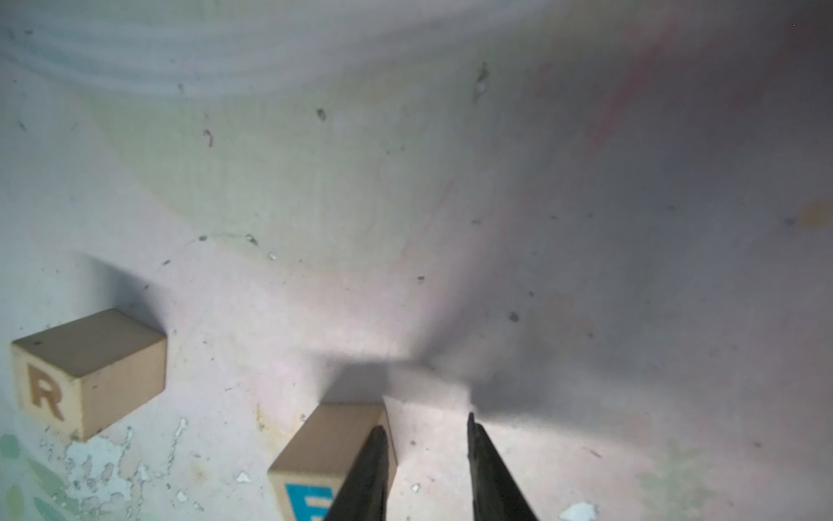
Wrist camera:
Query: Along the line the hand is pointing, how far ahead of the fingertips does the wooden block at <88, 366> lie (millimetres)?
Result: 14 mm
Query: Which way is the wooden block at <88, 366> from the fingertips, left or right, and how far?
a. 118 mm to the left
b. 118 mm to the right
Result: a. 118 mm to the left
